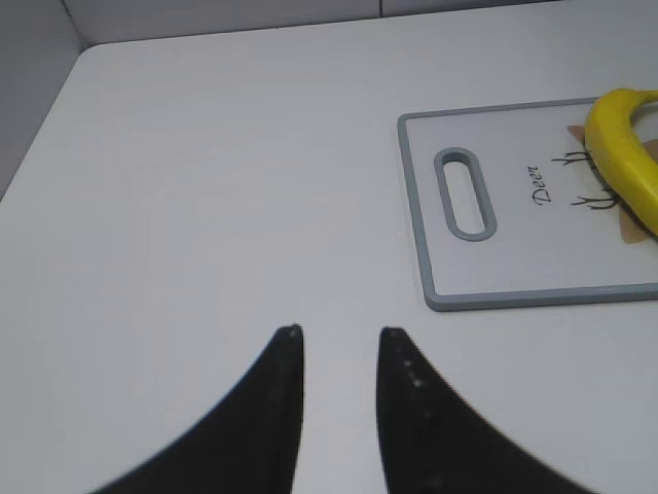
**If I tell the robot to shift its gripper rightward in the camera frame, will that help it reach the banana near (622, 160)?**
Yes

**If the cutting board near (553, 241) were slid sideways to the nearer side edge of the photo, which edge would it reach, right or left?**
Right

